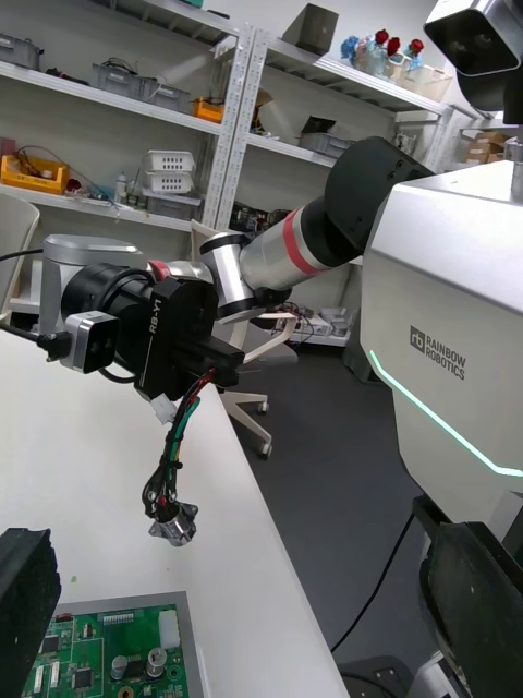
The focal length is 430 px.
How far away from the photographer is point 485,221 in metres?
0.27

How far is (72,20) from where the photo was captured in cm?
245.8

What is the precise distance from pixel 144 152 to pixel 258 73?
34.40 inches

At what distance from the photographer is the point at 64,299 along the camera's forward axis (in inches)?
15.33

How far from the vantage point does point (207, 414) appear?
915 mm

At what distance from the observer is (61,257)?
1.284 feet

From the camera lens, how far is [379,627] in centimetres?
146.8

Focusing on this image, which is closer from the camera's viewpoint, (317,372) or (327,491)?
(327,491)

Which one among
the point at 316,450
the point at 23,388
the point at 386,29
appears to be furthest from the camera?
the point at 386,29

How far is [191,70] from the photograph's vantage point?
2747 mm

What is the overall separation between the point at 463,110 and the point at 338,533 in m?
2.87

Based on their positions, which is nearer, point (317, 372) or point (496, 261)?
point (496, 261)

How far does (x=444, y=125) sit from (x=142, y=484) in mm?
3231

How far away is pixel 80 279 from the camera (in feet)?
1.27

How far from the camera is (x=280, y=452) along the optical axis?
2.29 meters

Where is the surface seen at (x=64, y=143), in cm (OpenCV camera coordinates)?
(-120.9, -127.8, 265.4)

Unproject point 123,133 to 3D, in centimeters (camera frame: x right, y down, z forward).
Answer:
(-86.2, -137.5, 272.9)

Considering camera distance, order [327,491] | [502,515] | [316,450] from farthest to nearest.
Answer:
[316,450] → [327,491] → [502,515]

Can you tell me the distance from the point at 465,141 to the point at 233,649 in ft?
11.45

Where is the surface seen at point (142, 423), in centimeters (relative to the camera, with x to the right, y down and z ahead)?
(-22.2, 14.7, 82.1)

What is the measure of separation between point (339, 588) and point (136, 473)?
1234 millimetres

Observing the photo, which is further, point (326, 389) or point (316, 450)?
point (326, 389)

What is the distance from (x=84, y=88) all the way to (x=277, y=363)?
1.81 m
